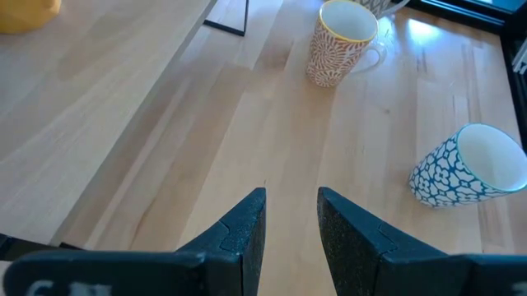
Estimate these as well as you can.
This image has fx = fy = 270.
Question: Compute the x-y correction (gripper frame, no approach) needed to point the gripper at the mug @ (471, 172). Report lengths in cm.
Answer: Right by 20.7cm and down by 6.1cm.

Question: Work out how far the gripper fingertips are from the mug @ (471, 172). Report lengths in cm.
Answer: ~26.8cm.

